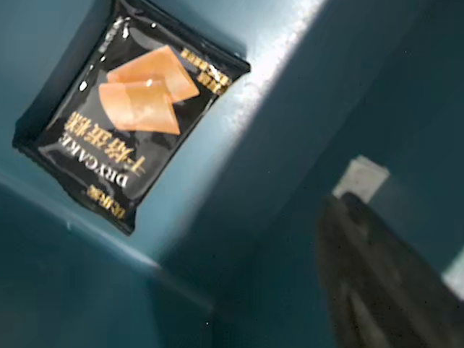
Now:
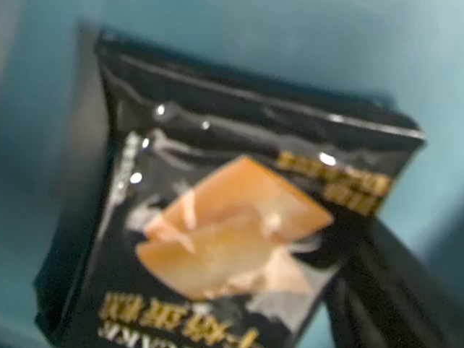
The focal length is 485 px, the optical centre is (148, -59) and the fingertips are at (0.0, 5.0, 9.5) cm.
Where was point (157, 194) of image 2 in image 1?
[117, 60]
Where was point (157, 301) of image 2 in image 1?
[98, 125]
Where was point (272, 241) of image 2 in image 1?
[167, 99]
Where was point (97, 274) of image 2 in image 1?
[69, 105]
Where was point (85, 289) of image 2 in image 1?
[58, 115]
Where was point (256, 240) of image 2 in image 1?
[159, 96]
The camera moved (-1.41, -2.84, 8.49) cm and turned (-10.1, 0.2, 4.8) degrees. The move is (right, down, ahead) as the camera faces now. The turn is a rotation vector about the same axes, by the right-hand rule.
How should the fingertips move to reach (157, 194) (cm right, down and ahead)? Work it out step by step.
Same point in image 1: (117, 60)
Lens distortion: small
Corrected for the turn = (117, 60) rotated by (10.1, -0.2, -4.8) degrees = (122, -25)
Disparity in y = -25 - 194 = -219 px
Pixels from centre = -25 - (-59) = 34 px
Depth = (focal length × move down - pixels from centre × move ahead) / disparity = (485 × (-2.84) - 34 × 8.49) / (-219) = (-1377.4 - 288.66) / (-219) = -1666.06 / (-219) = 7.6 cm
Right of the camera ≈ 0.1 cm
Down from the camera ≈ 3.7 cm
Offset = (right, down, depth) - fingertips = (0.1, 3.7, 7.6) - (0.0, 5.0, 9.5) = (0.1, -1.3, -1.9) cm
Would the fingertips close on that exact spot? no
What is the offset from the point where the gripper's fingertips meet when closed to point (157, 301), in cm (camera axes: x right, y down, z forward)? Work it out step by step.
Same point in image 1: (98, 125)
Lens distortion: small
Corrected for the turn = (98, 125) rotated by (10.1, -0.2, -4.8) degrees = (110, 36)
Disparity in y = 36 - 301 = -265 px
Pixels from centre = 36 - (-59) = 95 px
Depth = (focal length × move down - pixels from centre × move ahead) / disparity = (485 × (-2.84) - 95 × 8.49) / (-265) = (-1377.4 - 806.55) / (-265) = -2183.95 / (-265) = 8.2 cm
Right of the camera ≈ 0.2 cm
Down from the camera ≈ 5.8 cm
Offset = (right, down, depth) - fingertips = (0.2, 5.8, 8.2) - (0.0, 5.0, 9.5) = (0.2, 0.8, -1.3) cm
Would the fingertips close on that exact spot? yes
